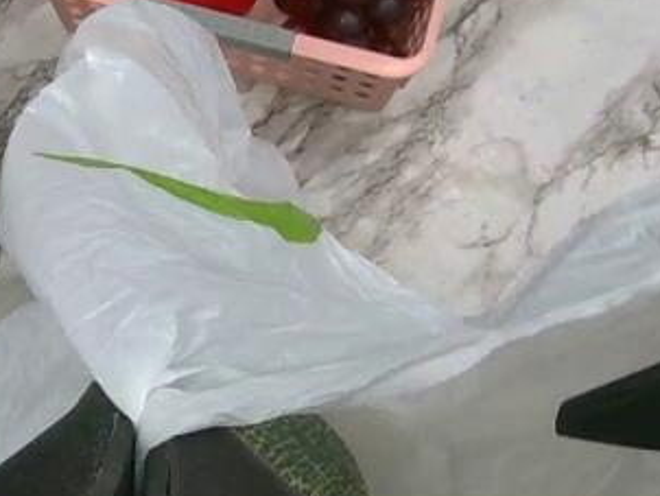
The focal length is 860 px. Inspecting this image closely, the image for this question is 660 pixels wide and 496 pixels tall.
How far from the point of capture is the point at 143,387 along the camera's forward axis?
10.3 centimetres

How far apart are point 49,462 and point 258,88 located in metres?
0.42

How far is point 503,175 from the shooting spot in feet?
1.63

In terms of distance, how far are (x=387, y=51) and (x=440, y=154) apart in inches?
2.73

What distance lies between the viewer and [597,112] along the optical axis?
51.3cm

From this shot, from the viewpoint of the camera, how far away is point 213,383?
0.10 m

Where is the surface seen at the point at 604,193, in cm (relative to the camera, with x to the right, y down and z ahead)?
(14.9, -3.0, 50.2)

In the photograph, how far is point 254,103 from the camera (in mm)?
490

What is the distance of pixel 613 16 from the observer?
0.53m

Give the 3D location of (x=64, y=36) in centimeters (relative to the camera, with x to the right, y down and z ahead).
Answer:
(-15.6, -12.5, 48.7)

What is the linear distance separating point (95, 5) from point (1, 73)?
0.09m

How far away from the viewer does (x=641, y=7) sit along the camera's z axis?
1.739 ft

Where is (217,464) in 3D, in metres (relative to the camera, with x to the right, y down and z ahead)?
(-0.012, 0.024, 0.093)

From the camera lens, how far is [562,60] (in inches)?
20.37

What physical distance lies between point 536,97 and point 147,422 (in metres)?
0.44

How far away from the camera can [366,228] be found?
1.582 feet
